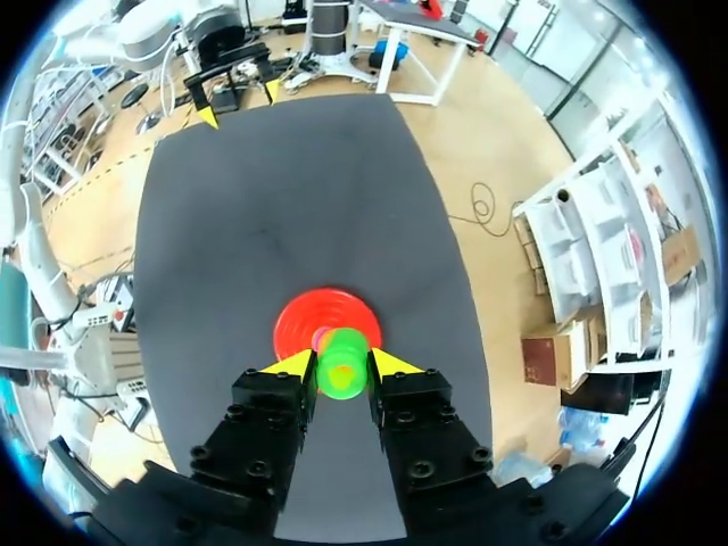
<question>Is point (x=166, y=213) further away from the camera than point (x=477, y=109)? Yes or no?</question>
<answer>no</answer>
<question>please estimate depth for point (x=455, y=155)
(Unit: meters) Answer in a sentence.</question>
<answer>The range from the camera to point (x=455, y=155) is 1.39 meters.</answer>
<question>farther from camera: point (x=406, y=290) or point (x=520, y=237)? Answer in a sentence.</question>
<answer>Of point (x=406, y=290) and point (x=520, y=237), the one sitting further away is point (x=520, y=237).</answer>
<question>I wonder if point (x=438, y=155) is further away from the camera than point (x=159, y=309). Yes or no?</question>
<answer>yes</answer>
<question>Please determine how far apart point (x=159, y=309) and point (x=438, y=155) are. (Unit: meters) Answer in a sentence.</question>
<answer>Taking depth into account, point (x=159, y=309) and point (x=438, y=155) are 1.60 meters apart.</answer>
